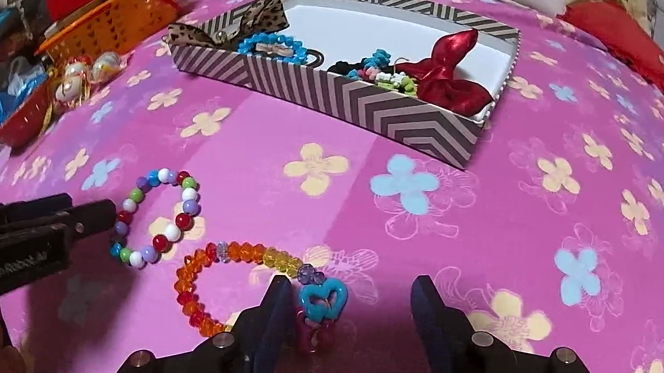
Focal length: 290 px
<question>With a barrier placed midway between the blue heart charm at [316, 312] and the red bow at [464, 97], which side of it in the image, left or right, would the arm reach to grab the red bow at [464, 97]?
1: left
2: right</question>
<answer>2</answer>
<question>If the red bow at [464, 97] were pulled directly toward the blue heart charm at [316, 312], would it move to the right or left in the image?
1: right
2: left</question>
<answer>2</answer>
